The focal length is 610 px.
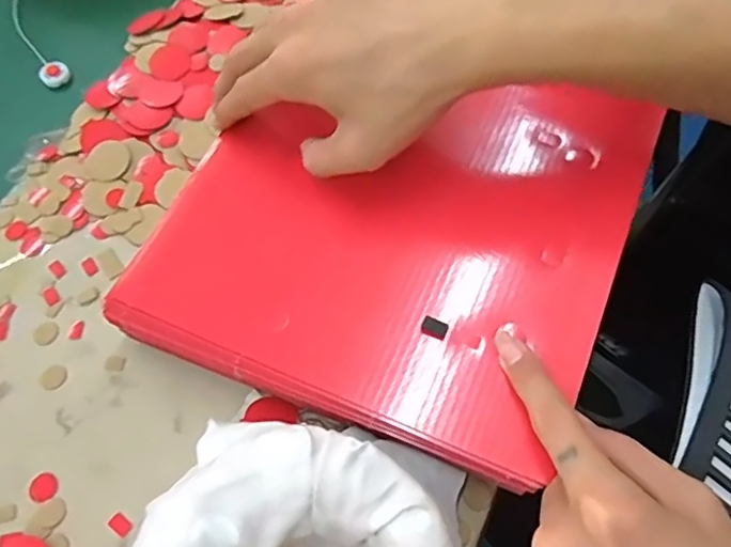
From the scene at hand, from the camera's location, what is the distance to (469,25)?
24.9 centimetres

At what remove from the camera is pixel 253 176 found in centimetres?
32.9

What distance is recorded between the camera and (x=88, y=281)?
35.5 cm

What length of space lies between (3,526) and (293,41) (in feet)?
0.88

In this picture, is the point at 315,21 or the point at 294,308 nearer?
the point at 315,21

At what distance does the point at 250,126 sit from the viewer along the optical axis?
1.121ft

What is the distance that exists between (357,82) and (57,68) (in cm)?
29.1

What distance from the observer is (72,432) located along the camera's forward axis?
31.4 cm

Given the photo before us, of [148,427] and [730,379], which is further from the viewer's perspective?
[148,427]

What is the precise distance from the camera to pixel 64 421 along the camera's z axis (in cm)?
31.7

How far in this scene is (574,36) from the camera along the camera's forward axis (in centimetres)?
24.3

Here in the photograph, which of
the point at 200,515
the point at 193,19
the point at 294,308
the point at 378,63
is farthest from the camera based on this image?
the point at 193,19

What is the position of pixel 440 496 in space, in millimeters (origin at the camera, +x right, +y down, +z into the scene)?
(33, 99, 270)

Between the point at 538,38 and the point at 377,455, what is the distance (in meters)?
0.18

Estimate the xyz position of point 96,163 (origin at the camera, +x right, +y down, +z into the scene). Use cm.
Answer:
(-17.0, -6.9, 38.5)

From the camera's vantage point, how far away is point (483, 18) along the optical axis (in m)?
0.25

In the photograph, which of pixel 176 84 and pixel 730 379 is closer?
pixel 730 379

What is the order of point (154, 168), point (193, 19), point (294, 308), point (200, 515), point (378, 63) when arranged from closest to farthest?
point (200, 515) → point (378, 63) → point (294, 308) → point (154, 168) → point (193, 19)

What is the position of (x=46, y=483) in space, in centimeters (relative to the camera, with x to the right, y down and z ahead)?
(-15.9, 10.4, 30.2)

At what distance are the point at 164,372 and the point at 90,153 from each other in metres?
0.16

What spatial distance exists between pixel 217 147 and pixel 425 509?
0.22 meters

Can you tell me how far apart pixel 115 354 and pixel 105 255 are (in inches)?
2.50

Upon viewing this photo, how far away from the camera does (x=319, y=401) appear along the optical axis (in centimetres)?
28.0
